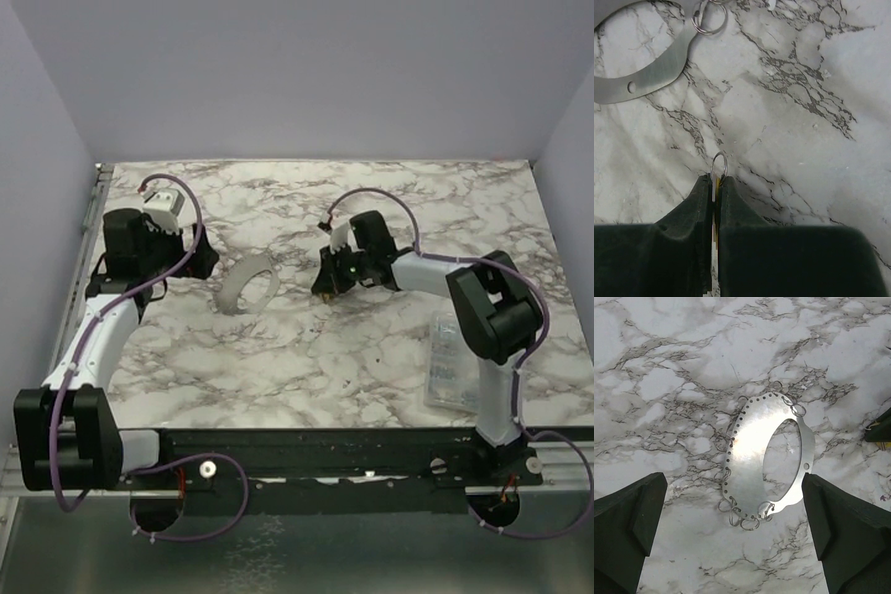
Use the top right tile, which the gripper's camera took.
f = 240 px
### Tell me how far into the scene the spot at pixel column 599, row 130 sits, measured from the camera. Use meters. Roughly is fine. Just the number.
0.20

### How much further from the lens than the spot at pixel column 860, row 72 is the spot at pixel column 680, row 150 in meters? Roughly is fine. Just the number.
0.04

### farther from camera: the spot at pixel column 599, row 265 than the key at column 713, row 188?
No.

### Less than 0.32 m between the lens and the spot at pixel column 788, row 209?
Yes.

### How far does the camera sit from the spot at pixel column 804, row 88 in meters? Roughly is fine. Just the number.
0.14

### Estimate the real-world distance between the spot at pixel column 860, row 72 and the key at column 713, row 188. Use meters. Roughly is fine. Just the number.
0.10

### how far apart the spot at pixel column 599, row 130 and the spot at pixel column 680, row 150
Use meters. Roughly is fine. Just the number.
0.08

